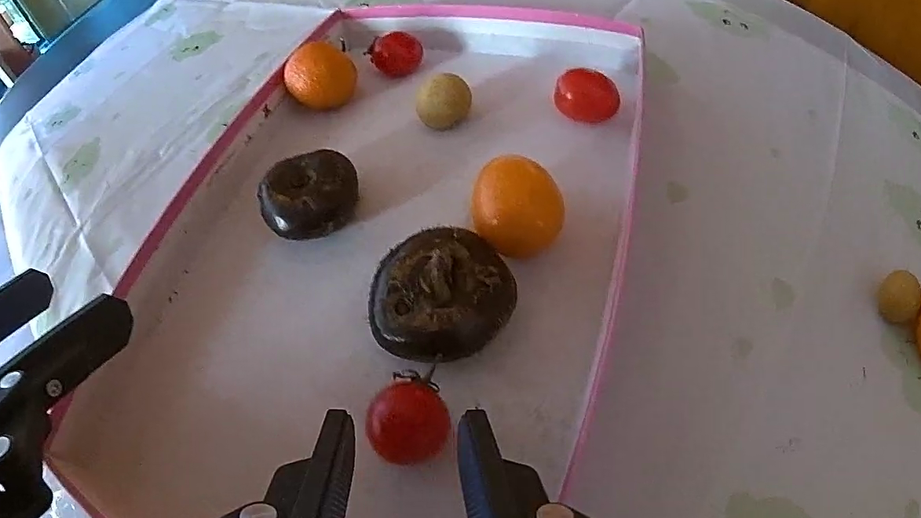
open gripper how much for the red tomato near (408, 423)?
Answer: ~26 millimetres
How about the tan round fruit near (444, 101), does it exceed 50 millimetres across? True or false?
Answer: false
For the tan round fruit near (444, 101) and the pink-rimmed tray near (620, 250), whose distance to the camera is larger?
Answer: the tan round fruit
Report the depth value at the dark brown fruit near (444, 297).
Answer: ~150 millimetres
